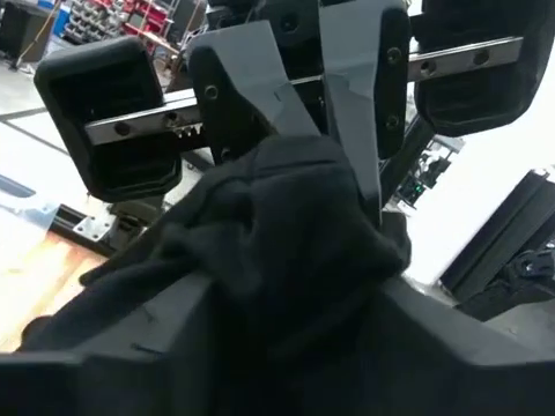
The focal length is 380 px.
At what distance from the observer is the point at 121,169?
0.15 m

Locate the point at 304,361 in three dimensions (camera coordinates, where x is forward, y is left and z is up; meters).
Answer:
(0.093, -0.007, -0.038)

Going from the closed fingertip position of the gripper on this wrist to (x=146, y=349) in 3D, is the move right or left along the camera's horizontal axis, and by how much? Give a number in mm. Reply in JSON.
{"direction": "left", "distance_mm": 23}

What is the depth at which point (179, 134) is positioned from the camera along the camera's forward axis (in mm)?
143

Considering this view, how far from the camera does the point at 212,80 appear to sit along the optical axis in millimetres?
121

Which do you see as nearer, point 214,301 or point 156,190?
point 214,301

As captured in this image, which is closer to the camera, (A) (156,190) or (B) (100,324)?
(B) (100,324)

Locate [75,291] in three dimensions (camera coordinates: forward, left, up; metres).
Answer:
(0.663, 0.374, -0.155)

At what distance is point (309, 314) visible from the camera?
0.293 feet

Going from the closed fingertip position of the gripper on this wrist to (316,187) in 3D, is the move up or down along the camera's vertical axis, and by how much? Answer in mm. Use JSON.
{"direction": "up", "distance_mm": 25}

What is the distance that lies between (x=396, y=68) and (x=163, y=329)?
0.11 m

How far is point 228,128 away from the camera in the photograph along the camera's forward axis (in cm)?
12.5

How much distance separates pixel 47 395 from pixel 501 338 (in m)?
0.07

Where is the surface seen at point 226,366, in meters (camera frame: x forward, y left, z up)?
(0.093, 0.013, -0.040)

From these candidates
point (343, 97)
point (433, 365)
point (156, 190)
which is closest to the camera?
point (433, 365)

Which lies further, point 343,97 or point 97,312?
point 343,97

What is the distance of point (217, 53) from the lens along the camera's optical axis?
0.395 feet

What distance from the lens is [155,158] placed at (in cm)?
15.1

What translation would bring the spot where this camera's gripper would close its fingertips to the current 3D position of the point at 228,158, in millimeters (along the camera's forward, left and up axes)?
(19, 20, 37)

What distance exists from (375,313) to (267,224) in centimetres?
3.3

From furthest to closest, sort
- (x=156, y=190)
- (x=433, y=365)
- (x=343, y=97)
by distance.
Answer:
(x=156, y=190)
(x=343, y=97)
(x=433, y=365)

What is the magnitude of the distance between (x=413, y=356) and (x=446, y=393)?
0.41 inches

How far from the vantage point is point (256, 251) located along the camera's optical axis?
0.293 ft

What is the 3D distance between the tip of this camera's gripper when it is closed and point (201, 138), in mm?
67

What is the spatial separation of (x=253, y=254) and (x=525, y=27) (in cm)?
12.8

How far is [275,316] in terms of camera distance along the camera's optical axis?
0.09 m

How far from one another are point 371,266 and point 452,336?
0.02 metres
